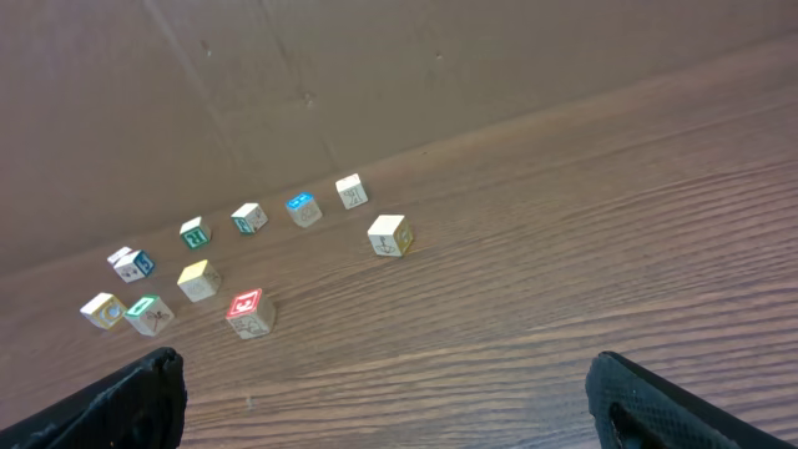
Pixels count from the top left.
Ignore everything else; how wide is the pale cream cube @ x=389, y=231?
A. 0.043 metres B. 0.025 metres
A
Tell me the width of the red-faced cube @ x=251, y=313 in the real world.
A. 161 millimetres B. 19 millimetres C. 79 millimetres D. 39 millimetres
D
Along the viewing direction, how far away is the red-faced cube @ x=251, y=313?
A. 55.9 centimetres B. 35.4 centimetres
B
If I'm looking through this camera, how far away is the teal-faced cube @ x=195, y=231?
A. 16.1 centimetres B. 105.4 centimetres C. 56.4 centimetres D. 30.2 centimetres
C
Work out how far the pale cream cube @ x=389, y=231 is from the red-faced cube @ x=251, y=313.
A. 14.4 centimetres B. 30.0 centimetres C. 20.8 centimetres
A
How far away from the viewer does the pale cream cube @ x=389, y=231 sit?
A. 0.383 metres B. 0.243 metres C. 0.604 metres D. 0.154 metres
A
